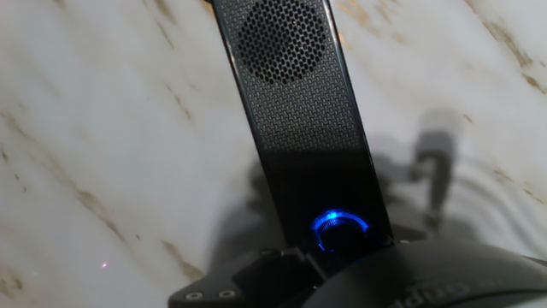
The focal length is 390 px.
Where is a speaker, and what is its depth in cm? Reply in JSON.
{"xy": [279, 35], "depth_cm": 20.0}
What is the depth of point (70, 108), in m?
0.271
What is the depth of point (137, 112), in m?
0.270
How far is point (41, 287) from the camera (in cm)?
29.0
